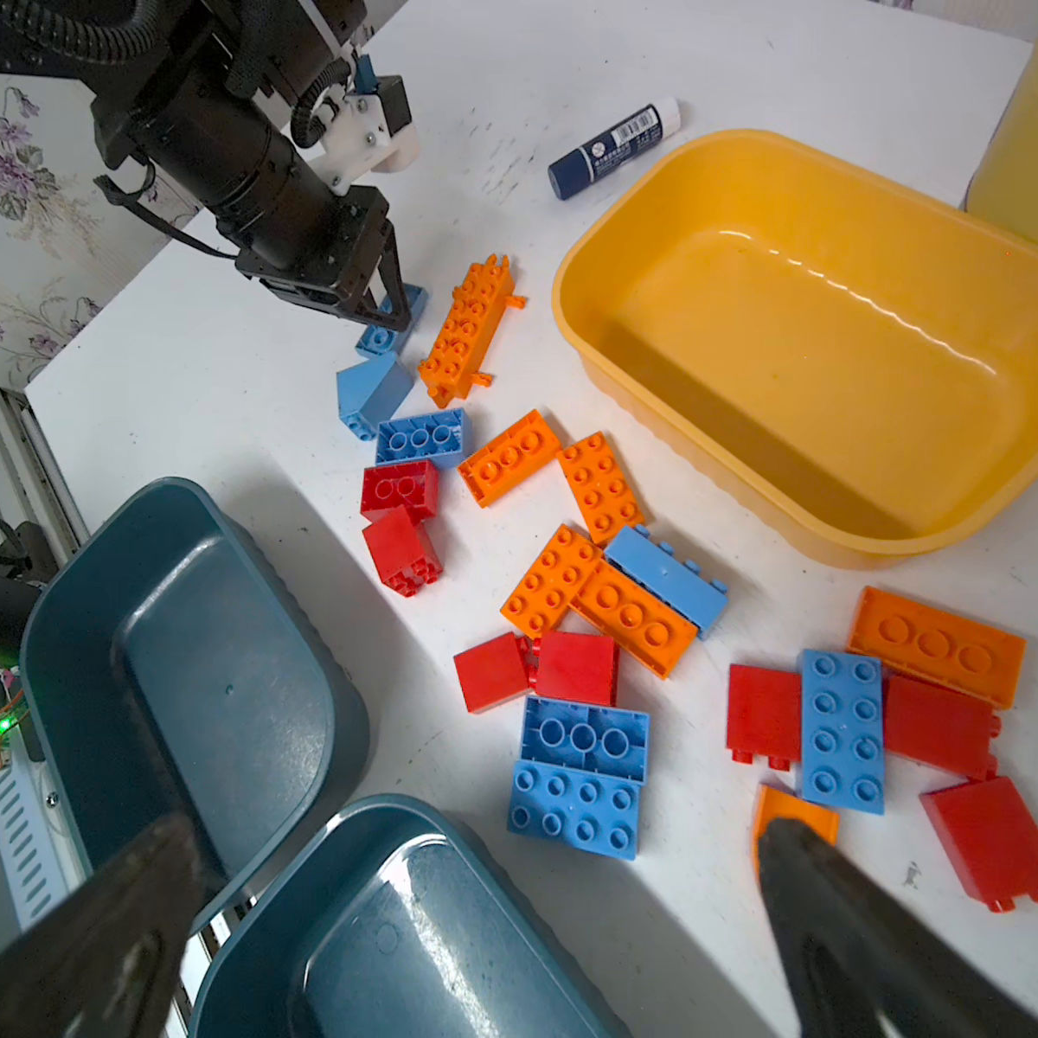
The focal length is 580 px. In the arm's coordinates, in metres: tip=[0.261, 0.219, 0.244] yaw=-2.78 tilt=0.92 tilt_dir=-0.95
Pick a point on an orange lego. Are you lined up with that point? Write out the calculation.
Orange lego: pixel (937, 646)
Spot straight below the gripper: (611, 801)
Gap right in the picture ≈ 0.155 m
Gap up in the picture ≈ 0.061 m
Picture right, in the arm's axes = (cos(yaw), sin(yaw)) = (cos(-2.78), sin(-2.78)) = (-0.935, -0.354)
Picture up, in the arm's axes = (-sin(yaw), cos(yaw)) = (0.354, -0.935)
Move = gap right × picture right + gap up × picture up = 0.155 × (-0.935, -0.354) + 0.061 × (0.354, -0.935) = (-0.123, -0.112) m
Target = tip + move = (0.261, 0.219) + (-0.123, -0.112) = (0.138, 0.107) m
Length of the move = √((-0.123)² + (-0.112)²) = 0.166 m
Lined up (within 0.02 m)? 0.166 ≥ 0.02, so no
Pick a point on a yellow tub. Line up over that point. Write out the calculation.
Yellow tub: pixel (868, 355)
Spot straight below the gripper: (611, 801)
Gap right in the picture ≈ 0.165 m
Gap up in the picture ≈ 0.217 m
Picture right, in the arm's axes = (cos(yaw), sin(yaw)) = (cos(-2.78), sin(-2.78)) = (-0.935, -0.354)
Picture up, in the arm's axes = (-sin(yaw), cos(yaw)) = (0.354, -0.935)
Move = gap right × picture right + gap up × picture up = 0.165 × (-0.935, -0.354) + 0.217 × (0.354, -0.935) = (-0.077, -0.261) m
Target = tip + move = (0.261, 0.219) + (-0.077, -0.261) = (0.184, -0.042) m
Length of the move = √((-0.077)² + (-0.261)²) = 0.272 m
Already lined up (within 0.02 m)? 0.272 ≥ 0.02, so no
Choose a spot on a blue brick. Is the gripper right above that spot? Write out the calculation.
Blue brick: pixel (838, 675)
Spot straight below the gripper: (611, 801)
Gap right in the picture ≈ 0.109 m
Gap up in the picture ≈ 0.050 m
Picture right, in the arm's axes = (cos(yaw), sin(yaw)) = (cos(-2.78), sin(-2.78)) = (-0.935, -0.354)
Picture up, in the arm's axes = (-sin(yaw), cos(yaw)) = (0.354, -0.935)
Move = gap right × picture right + gap up × picture up = 0.109 × (-0.935, -0.354) + 0.050 × (0.354, -0.935) = (-0.084, -0.085) m
Target = tip + move = (0.261, 0.219) + (-0.084, -0.085) = (0.177, 0.134) m
Length of the move = √((-0.084)² + (-0.085)²) = 0.120 m
Lined up (within 0.02 m)? 0.120 ≥ 0.02, so no
